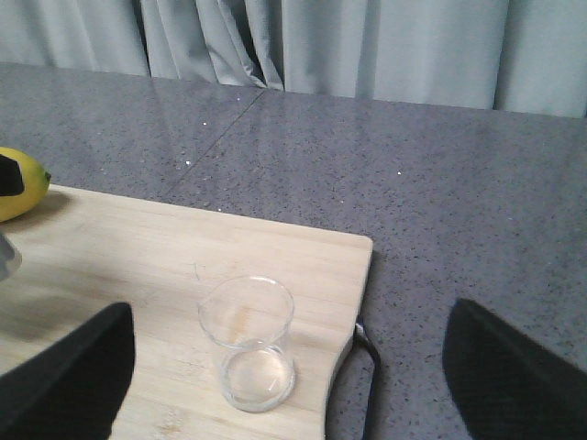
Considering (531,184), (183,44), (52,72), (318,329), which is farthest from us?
(52,72)

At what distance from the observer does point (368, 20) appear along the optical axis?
0.609 m

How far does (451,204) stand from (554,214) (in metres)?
0.090

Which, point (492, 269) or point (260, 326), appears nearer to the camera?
point (260, 326)

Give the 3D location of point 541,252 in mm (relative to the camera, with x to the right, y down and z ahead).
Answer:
(202, 35, 374)

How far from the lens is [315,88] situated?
0.662 meters

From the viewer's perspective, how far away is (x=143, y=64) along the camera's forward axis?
0.730m

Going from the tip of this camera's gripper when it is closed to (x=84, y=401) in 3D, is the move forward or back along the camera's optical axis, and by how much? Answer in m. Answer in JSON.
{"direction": "back", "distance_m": 0.031}

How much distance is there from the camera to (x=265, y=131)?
1.857 feet

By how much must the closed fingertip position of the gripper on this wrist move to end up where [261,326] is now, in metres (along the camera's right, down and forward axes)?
(-0.024, 0.044, 0.175)

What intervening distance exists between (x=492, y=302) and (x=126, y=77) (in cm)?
64.1

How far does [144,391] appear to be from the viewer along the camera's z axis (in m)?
0.258

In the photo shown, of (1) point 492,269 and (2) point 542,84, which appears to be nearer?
(1) point 492,269

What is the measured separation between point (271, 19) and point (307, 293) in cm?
43.8

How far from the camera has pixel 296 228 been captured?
1.238 ft

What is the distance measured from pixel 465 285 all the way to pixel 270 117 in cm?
35.3

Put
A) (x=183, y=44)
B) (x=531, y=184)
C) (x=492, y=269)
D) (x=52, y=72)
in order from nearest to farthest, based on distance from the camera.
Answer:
(x=492, y=269) → (x=531, y=184) → (x=183, y=44) → (x=52, y=72)

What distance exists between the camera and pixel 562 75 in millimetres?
556

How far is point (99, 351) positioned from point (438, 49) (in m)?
0.580

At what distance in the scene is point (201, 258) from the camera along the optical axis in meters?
0.350

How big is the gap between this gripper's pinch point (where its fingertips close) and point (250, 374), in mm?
165

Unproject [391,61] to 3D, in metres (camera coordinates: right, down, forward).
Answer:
(0.130, -0.205, 0.622)

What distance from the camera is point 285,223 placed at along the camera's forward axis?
1.259ft

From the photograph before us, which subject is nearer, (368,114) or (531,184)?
(531,184)

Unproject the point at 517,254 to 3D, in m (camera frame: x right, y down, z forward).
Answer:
(0.182, 0.036, 0.372)

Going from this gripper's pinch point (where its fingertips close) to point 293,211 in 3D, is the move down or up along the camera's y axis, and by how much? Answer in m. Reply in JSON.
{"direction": "up", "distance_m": 0.031}

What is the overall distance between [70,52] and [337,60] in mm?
456
